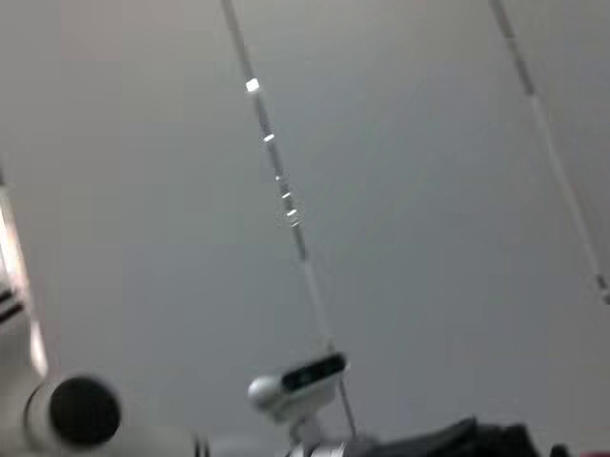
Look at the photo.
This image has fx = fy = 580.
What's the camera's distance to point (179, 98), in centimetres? 86.7 cm from the camera.
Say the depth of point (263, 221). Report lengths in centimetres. The depth is 86.0 cm.
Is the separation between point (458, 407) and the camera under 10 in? No.
